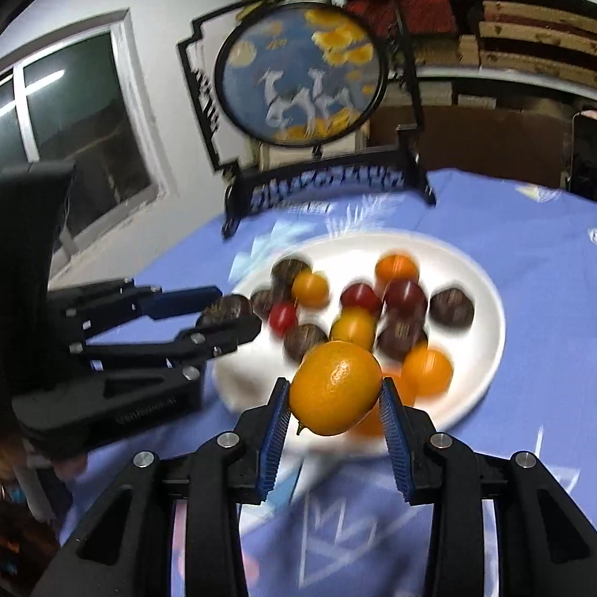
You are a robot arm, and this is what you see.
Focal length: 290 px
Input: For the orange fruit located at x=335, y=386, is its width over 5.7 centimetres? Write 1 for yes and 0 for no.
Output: 0
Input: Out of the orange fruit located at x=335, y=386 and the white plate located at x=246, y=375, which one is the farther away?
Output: The white plate
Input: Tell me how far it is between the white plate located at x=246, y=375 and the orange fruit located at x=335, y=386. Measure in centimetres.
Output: 15.0 centimetres
